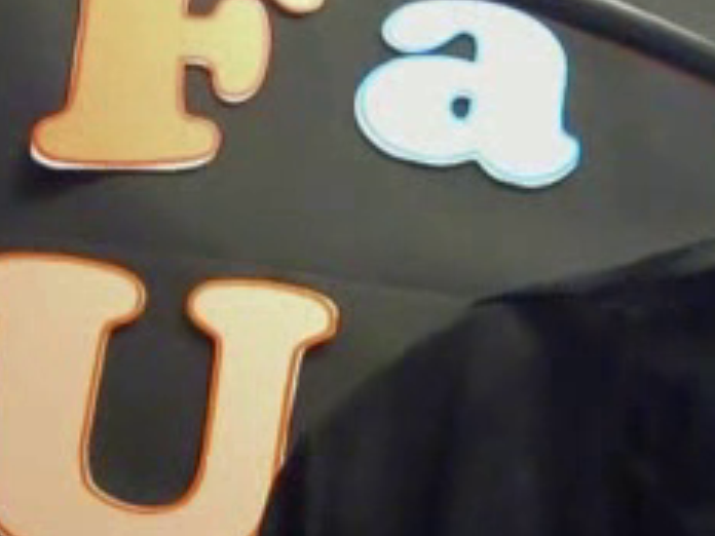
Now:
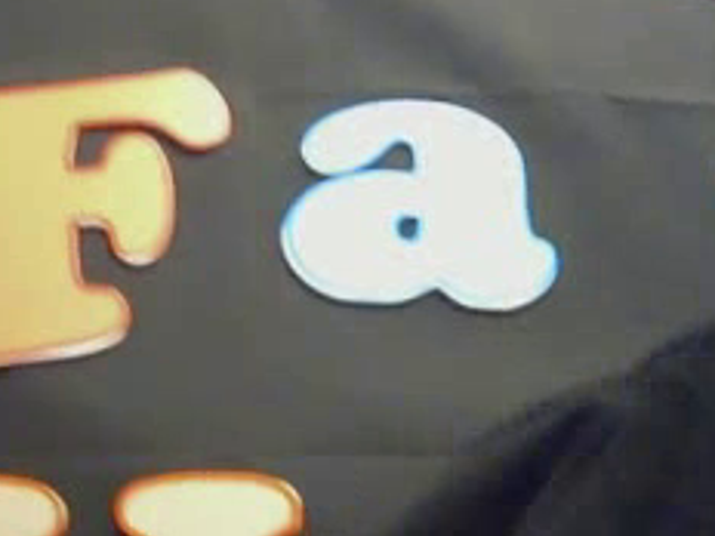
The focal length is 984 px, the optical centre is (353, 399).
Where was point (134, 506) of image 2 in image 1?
[201, 300]
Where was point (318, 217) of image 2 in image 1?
[388, 86]
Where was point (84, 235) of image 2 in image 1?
[190, 71]
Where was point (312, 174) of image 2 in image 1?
[389, 49]
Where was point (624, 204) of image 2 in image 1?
[644, 116]
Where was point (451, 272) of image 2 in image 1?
[489, 148]
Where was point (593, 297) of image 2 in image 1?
[603, 188]
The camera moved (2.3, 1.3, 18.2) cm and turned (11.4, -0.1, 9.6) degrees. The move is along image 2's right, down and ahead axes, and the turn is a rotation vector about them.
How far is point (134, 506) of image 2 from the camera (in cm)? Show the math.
Same point in image 1: (201, 300)
Lens distortion: too large to triangulate
Depth by eye ~ 72.6 cm
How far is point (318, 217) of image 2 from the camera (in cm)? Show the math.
Same point in image 1: (388, 86)
Lens distortion: too large to triangulate
Depth by eye ~ 84.5 cm
